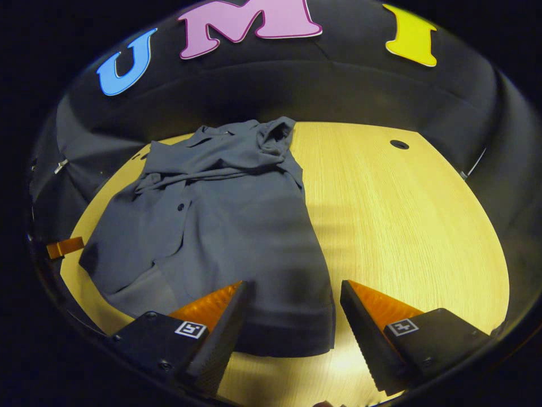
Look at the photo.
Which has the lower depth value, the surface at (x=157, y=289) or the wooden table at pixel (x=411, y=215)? The surface at (x=157, y=289), by the look of it.
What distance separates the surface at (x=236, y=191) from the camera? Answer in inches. Roughly 12.1in.
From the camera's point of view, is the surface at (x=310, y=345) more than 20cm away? Nope.
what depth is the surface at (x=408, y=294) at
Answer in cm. Depth: 13.8cm.
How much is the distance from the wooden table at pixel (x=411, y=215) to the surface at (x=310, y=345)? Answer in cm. Approximately 24.8cm.
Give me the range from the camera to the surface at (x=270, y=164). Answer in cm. Maybe 31.9cm.
